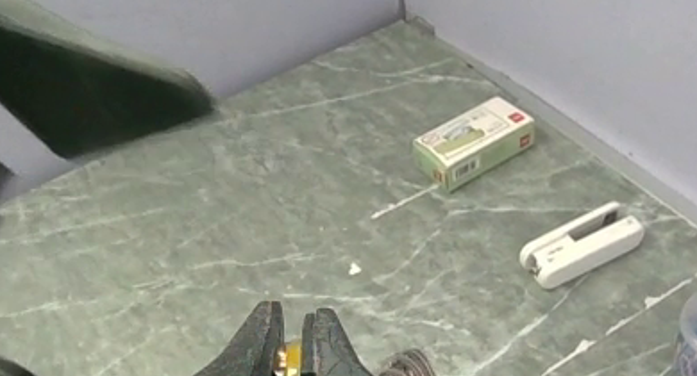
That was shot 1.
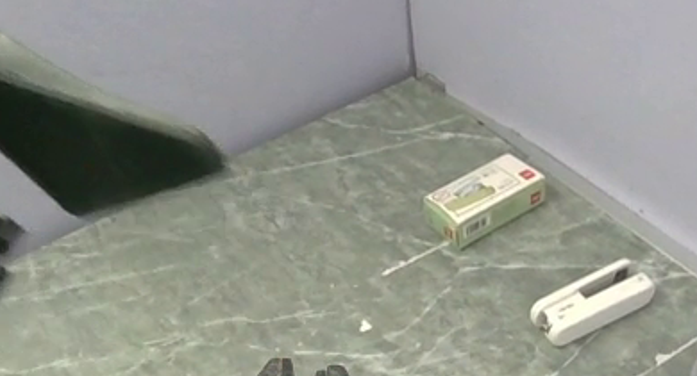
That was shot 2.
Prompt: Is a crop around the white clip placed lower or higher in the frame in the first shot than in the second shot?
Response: Higher

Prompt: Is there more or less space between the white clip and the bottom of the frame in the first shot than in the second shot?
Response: More

